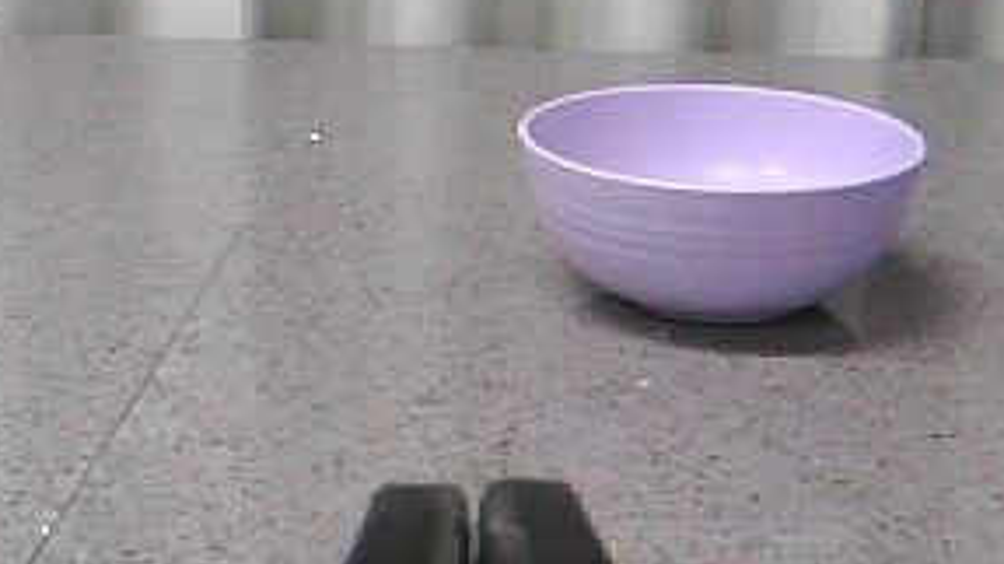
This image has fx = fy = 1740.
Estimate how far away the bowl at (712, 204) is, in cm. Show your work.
Physical span ≈ 11.5 cm
Edge pixels: (540, 204), (907, 204)
Apparent span = 907 - 540 = 367 px
Distance from the camera = focal length · physical span / apparent span = 1740 · 11.5 / 367 = 54.5 cm
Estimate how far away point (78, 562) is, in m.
0.42
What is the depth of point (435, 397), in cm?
51.6
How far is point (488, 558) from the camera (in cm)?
10.4
